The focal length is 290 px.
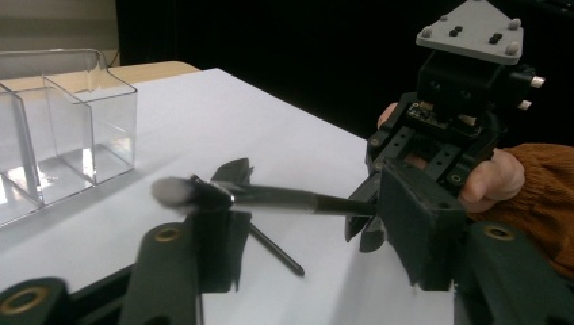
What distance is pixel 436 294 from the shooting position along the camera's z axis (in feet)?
0.914

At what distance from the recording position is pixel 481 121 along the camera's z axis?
0.633ft

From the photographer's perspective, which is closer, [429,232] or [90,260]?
[429,232]

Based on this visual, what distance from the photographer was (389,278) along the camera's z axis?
27.8 cm

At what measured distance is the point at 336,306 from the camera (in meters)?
0.237

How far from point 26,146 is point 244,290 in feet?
0.593

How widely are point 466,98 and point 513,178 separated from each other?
97mm

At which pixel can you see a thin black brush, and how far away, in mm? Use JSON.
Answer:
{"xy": [271, 197], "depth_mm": 63}

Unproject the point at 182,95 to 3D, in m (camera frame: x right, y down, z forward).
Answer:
(-0.165, -0.105, 0.458)

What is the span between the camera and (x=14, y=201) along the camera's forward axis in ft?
0.677

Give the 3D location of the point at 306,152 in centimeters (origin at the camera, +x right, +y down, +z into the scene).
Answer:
(2.8, -1.5, 42.9)

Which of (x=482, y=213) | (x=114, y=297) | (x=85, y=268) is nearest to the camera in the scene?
(x=114, y=297)

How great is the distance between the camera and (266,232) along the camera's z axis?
0.280 metres

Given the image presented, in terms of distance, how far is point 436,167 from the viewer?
18.3 centimetres

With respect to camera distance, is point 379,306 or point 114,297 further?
point 379,306

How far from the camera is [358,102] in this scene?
3.314 feet

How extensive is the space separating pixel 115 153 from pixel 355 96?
866mm

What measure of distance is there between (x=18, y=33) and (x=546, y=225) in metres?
1.701
